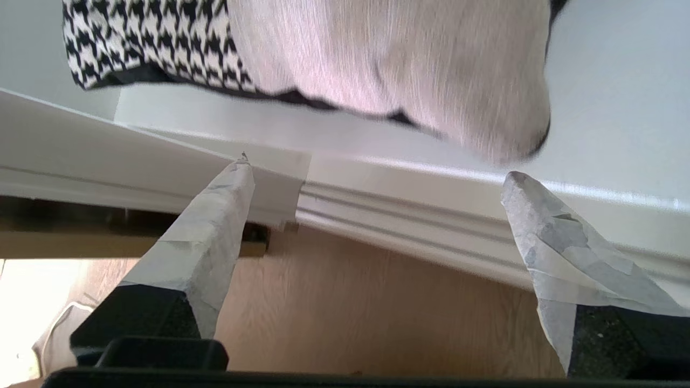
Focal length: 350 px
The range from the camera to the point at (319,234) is 866 millimetres.
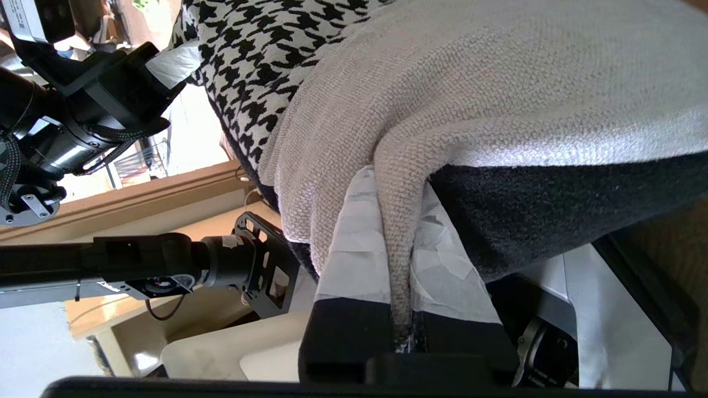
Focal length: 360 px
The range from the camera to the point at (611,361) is 381 millimetres.
